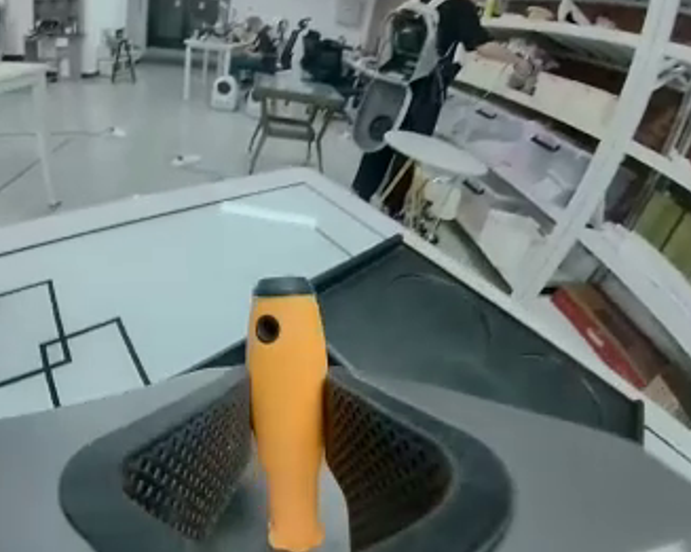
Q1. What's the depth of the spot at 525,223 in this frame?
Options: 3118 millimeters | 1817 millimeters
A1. 1817 millimeters

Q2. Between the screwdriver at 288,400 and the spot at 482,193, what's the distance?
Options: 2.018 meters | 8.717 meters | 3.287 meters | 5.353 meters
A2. 2.018 meters

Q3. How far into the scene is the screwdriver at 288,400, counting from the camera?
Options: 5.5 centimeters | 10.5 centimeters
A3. 10.5 centimeters

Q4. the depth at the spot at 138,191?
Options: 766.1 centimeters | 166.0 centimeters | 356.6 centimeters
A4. 166.0 centimeters

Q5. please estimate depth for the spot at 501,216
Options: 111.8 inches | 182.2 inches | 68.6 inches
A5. 68.6 inches

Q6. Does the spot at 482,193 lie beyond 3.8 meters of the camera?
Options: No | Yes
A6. No

